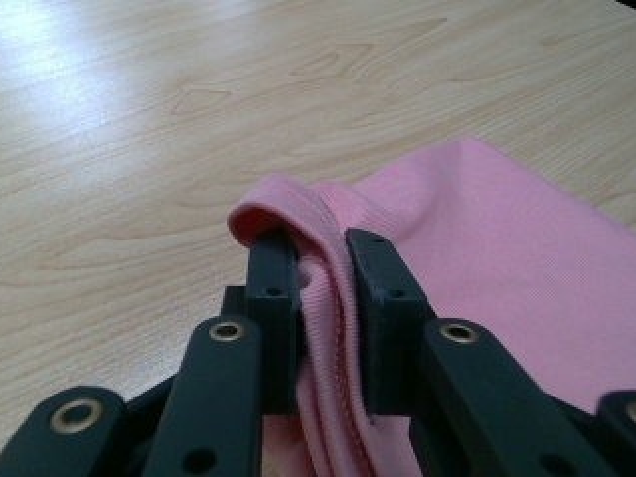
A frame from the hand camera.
(1) Please estimate how far the spot at pixel (x=0, y=386) lies from the spot at pixel (x=386, y=118). In cm, please.
Solution: 18.9cm
(2) Say the depth of the spot at pixel (x=4, y=203). In cm, please.
Solution: 14.9cm
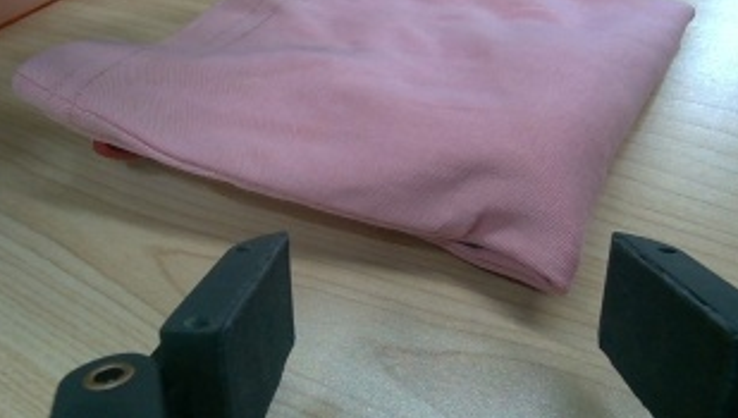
(3) Please estimate how far the spot at pixel (x=342, y=290) lies from the spot at pixel (x=63, y=361). In cm, please.
Solution: 6.9cm
(4) Say the depth of the spot at pixel (x=342, y=290). In cm, please.
Solution: 13.4cm
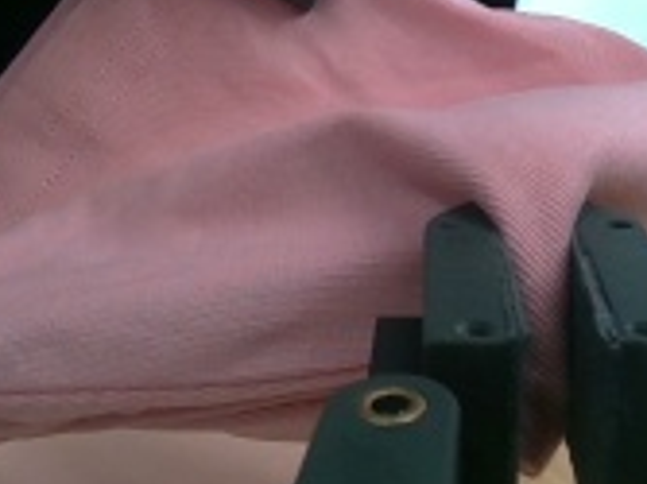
(5) Please estimate how far the spot at pixel (x=637, y=269) lies from the spot at pixel (x=369, y=71). In cm, please.
Solution: 11.9cm
(6) Say the depth of the spot at pixel (x=490, y=408). In cm, please.
Solution: 7.6cm
